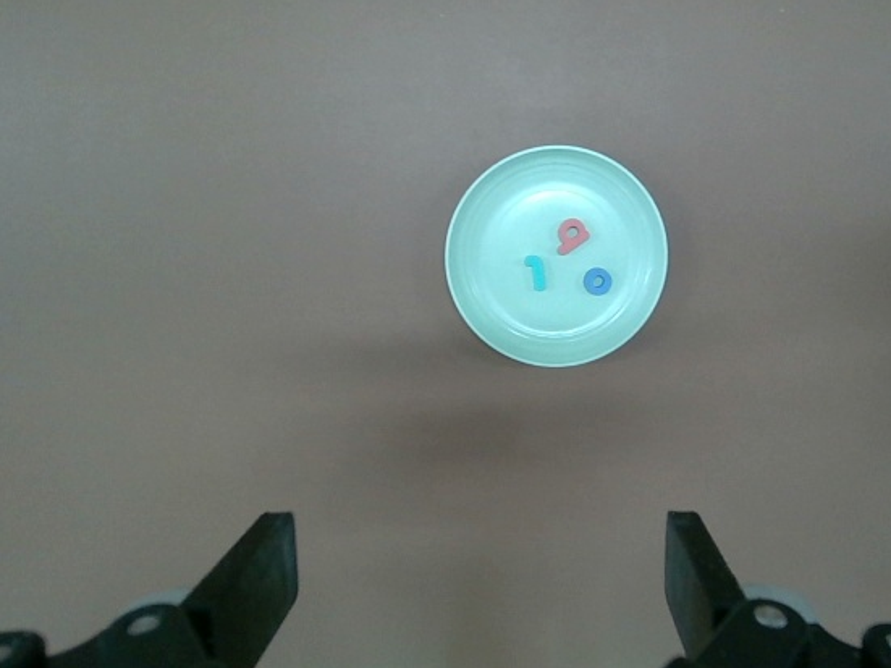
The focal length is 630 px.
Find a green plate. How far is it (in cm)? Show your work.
Position in the image: (555, 241)
Opposite edges: (478, 334), (635, 178)
Size in the image = sqrt((635 - 478)^2 + (334 - 178)^2) = 221 px
Real size: about 19.7 cm
Distance = focal length * real size / size in the image = 630 * 19.7 / 221 = 56.2 cm
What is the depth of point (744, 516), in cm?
62.2
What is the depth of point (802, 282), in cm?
59.1
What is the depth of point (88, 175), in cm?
56.0
